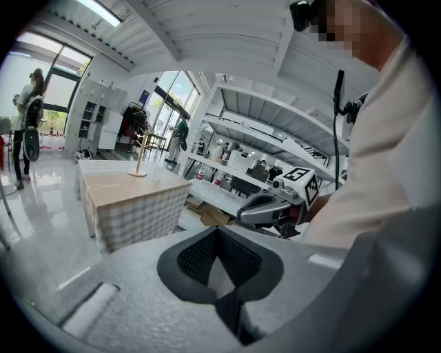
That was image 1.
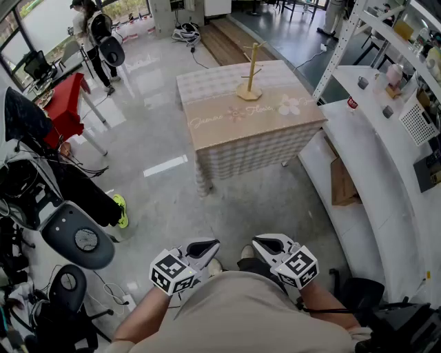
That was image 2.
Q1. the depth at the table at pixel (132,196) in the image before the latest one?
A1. The camera is 44.0 centimeters from the table at pixel (132,196) in the image before the latest one.

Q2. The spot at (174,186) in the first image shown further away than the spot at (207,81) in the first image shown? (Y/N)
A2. N.

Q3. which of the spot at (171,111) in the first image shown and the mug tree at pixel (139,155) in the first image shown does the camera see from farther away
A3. The farther one is the spot at (171,111) in the first image shown.

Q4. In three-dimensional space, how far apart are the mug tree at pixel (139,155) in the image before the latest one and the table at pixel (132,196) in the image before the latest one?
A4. That's roughly 38.9 centimeters.

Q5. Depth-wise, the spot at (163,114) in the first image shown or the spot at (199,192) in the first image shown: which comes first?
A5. The spot at (199,192) in the first image shown is the nearer one.

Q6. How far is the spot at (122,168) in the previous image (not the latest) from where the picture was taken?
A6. It's roughly 66.2 centimeters from the lens.

